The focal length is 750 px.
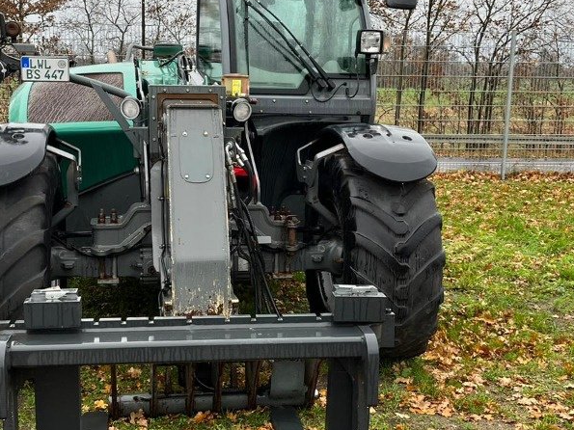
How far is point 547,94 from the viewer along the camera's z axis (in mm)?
13085

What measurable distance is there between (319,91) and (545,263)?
11.6 ft

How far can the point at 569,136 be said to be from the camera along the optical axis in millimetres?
13333

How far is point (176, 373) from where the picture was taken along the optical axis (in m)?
4.12

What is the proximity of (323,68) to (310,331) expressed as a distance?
266 centimetres

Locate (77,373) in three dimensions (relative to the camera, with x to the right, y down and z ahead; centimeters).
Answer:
(-74, 56, 263)

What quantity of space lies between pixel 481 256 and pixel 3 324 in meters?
5.76

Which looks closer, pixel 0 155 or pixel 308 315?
pixel 308 315

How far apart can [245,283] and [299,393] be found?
2204mm

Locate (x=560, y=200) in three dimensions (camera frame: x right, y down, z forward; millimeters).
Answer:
(3834, -209, 10782)

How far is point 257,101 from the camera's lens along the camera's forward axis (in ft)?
15.0

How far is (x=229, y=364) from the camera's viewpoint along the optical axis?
13.1ft

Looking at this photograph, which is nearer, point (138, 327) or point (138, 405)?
point (138, 327)

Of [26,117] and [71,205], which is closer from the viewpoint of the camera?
[71,205]

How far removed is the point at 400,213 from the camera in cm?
406

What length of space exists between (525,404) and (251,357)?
2.45 metres

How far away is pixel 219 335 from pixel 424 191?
215 centimetres

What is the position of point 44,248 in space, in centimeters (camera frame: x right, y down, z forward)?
(-124, 17, 379)

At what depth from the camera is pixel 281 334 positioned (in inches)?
98.4

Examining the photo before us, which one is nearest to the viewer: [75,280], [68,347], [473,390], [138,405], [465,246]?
[68,347]

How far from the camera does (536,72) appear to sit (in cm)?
1302

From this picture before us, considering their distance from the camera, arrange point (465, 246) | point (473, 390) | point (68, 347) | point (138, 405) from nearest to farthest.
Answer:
point (68, 347)
point (138, 405)
point (473, 390)
point (465, 246)

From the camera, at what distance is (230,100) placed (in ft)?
12.4
